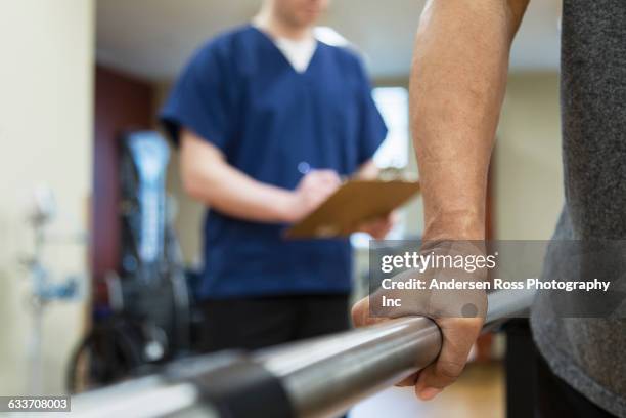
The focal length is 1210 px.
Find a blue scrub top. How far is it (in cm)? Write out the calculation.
Position in the image: (273, 153)
Endpoints: (265, 34), (277, 294)
Apparent size = √((277 − 265)² + (294 − 34)²) = 260 px
Real size ≈ 58.4 cm
Depth = focal length × real size / apparent size = 1210 × 58.4 / 260 = 271.8 cm
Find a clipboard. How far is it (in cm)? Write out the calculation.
Position in the image: (353, 208)
Endpoints: (284, 236), (417, 181)
Apparent size = √((417 − 284)² + (236 − 181)²) = 144 px
Real size ≈ 31.8 cm
Depth = focal length × real size / apparent size = 1210 × 31.8 / 144 = 267.2 cm
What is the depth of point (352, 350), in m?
1.379
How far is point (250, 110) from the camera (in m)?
2.687
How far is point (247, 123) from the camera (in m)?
2.694
